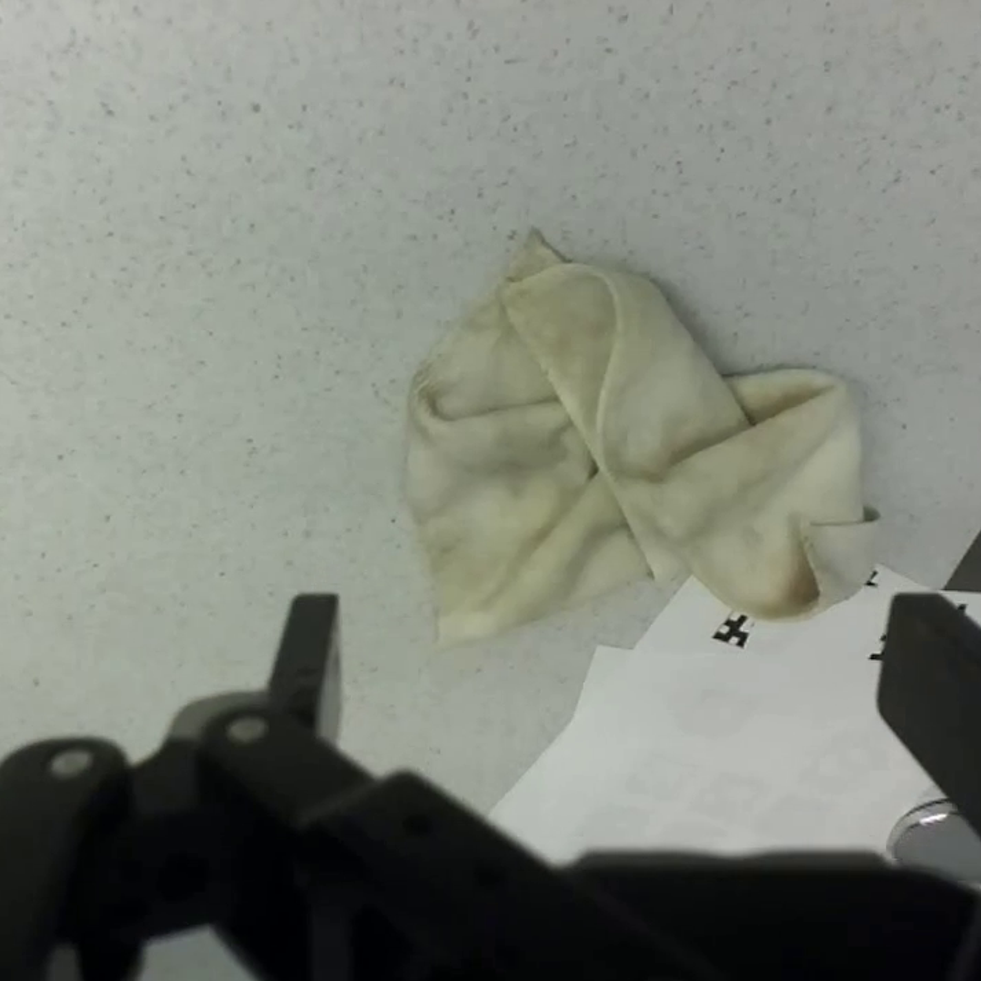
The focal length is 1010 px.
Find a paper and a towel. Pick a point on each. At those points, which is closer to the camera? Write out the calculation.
Paper: pixel (738, 750), depth ≈ 54.9 cm
Towel: pixel (633, 446), depth ≈ 40.6 cm
Depths: 40.6 < 54.9
Closer to the camera: towel
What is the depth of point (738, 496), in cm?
43.5
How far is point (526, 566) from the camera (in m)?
0.46
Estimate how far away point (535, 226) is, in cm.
37.0
